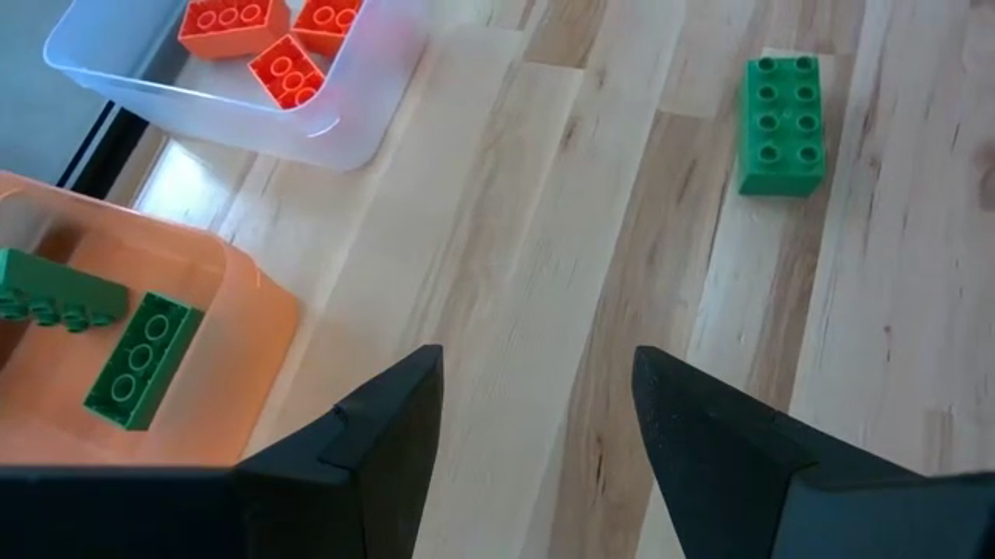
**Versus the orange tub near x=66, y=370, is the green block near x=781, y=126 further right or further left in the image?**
Right.

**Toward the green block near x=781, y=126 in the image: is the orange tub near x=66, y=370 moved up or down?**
Up.

